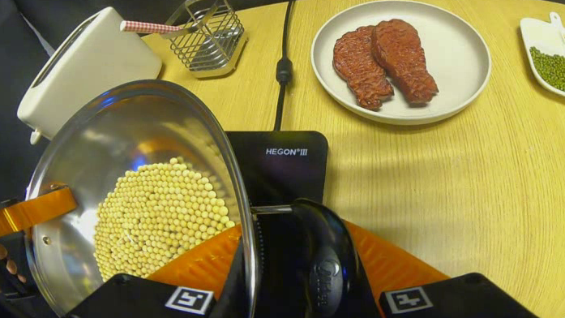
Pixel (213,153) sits 18cm from the camera.
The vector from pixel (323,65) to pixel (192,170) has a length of 19cm.
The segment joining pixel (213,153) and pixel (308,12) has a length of 33cm.
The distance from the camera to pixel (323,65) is 27cm.
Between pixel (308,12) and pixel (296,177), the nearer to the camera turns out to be pixel (296,177).
